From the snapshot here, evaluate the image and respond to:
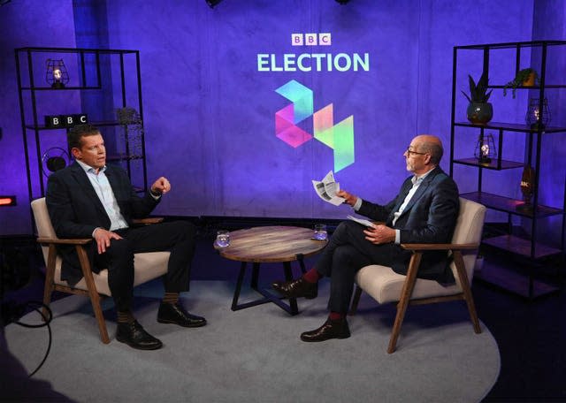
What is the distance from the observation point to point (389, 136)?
20.5 feet

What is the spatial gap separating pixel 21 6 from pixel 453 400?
194 inches

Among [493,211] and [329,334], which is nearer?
[329,334]

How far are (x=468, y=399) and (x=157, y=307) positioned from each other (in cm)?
220

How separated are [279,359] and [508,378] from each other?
123 cm

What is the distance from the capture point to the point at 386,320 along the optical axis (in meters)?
4.08

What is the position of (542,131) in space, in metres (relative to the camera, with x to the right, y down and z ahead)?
(1.69, -0.46, 4.13)

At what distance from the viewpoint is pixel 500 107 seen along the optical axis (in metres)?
5.95

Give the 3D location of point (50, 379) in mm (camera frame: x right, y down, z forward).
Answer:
(-1234, 947, 3365)

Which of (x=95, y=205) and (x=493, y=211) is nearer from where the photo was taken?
(x=95, y=205)

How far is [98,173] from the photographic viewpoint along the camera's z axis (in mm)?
4148

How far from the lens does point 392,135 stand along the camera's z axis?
6.23 meters

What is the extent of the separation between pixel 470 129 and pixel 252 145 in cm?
216

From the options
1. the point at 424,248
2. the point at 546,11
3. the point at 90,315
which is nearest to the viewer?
the point at 424,248

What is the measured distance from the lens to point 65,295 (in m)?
4.63

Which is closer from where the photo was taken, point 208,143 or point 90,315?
point 90,315

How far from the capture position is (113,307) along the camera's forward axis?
436 centimetres

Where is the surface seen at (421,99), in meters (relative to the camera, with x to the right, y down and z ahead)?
(1.33, -0.98, 6.11)

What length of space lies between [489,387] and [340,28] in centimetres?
392

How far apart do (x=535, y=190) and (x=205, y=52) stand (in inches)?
140

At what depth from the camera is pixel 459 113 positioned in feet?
19.9

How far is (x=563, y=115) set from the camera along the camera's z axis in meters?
4.84

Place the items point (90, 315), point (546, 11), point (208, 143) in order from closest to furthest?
point (90, 315)
point (546, 11)
point (208, 143)
